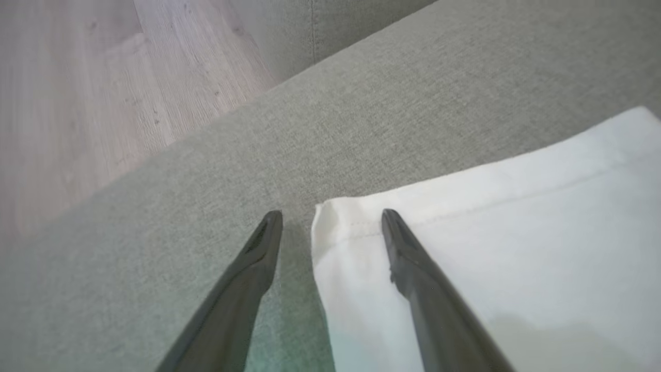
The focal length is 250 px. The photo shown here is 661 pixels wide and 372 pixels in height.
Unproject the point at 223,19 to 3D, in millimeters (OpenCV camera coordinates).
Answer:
(-288, -483, 670)

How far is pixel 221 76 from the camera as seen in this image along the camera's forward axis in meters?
0.618

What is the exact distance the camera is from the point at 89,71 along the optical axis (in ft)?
2.213

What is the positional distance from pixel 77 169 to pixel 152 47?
1.236ft

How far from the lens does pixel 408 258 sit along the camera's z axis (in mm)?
77

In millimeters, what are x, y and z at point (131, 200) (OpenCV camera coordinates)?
(-118, 2, 147)

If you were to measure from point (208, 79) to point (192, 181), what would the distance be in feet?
1.963

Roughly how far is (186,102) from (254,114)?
0.578 m

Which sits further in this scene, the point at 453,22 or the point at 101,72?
the point at 101,72

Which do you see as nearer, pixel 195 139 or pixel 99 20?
pixel 195 139

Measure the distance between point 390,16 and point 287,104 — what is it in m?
0.176

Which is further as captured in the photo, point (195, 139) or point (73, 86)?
point (73, 86)

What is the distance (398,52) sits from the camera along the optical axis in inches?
5.75

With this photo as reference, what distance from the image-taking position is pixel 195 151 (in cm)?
15.1

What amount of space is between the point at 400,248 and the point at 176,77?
76.2cm

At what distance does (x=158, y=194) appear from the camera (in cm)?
14.4

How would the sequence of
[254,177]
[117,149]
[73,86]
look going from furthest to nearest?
[73,86]
[117,149]
[254,177]

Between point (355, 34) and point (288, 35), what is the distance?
0.241 feet

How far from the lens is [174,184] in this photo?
0.145m

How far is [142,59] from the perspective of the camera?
662 mm

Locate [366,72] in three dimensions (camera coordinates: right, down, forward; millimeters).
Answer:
(21, -72, 146)

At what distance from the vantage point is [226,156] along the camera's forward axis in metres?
0.145

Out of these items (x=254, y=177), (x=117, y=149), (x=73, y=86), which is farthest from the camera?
(x=73, y=86)
